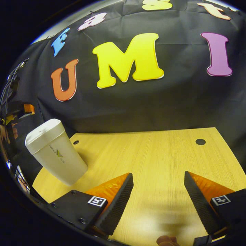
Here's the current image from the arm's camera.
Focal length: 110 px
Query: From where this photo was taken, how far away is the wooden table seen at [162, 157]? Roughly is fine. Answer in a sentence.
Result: The wooden table seen at [162, 157] appears at a camera distance of 43 centimetres.
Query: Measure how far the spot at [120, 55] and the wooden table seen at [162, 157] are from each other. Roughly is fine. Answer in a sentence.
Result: The distance of the spot at [120, 55] from the wooden table seen at [162, 157] is about 59 centimetres.
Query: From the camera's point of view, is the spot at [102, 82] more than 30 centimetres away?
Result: Yep
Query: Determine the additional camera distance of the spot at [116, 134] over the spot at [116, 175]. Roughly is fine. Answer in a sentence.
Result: Relative to the camera, the spot at [116, 134] is deeper than the spot at [116, 175] by 32 centimetres.
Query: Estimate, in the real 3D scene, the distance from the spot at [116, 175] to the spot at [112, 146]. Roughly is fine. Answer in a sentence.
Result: A straight line from the spot at [116, 175] to the spot at [112, 146] would be 23 centimetres long.
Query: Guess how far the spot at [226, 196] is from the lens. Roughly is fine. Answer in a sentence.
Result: The camera is separated from the spot at [226, 196] by 4 centimetres.
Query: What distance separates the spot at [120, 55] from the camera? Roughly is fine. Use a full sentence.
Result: The distance between the camera and the spot at [120, 55] comes out to 45 centimetres.
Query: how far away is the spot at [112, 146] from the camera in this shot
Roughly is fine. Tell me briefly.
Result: The scene depth at the spot at [112, 146] is 61 centimetres.
